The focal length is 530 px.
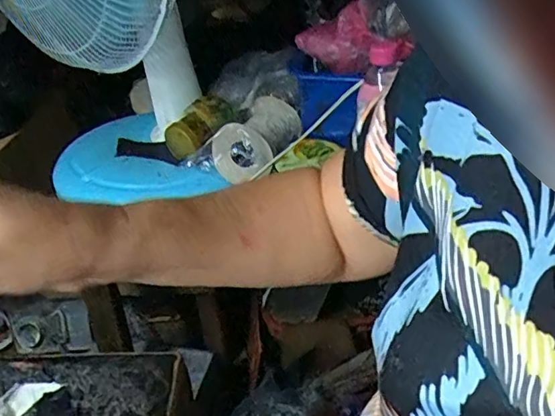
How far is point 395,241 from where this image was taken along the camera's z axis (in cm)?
34.6

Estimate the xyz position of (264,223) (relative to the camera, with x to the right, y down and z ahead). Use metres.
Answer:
(-0.009, 0.010, 0.364)

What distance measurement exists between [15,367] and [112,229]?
0.652 ft

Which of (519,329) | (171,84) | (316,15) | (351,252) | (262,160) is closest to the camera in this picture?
(519,329)

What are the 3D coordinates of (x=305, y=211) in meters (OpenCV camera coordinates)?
(0.020, 0.003, 0.383)

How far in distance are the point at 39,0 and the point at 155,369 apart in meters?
0.377

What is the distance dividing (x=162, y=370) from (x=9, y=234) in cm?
18.6

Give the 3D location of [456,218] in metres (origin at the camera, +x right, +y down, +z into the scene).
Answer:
(0.080, 0.005, 0.237)

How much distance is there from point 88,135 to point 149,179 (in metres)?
0.183

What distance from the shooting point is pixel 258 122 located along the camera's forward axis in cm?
72.6

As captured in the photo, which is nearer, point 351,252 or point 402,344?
point 402,344

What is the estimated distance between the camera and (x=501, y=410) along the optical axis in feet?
0.702

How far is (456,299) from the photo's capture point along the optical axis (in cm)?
23.9

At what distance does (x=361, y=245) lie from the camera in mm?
385

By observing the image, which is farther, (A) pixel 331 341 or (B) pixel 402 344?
(A) pixel 331 341

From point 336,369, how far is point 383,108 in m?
0.745

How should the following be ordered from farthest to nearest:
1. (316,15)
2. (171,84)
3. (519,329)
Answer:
(316,15), (171,84), (519,329)

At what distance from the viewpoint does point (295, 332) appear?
101.6 cm

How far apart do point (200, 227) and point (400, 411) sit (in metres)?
0.155

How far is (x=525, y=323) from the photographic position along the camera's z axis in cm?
21.3

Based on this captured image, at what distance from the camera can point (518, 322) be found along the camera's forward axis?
0.215m

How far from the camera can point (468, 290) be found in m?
0.235
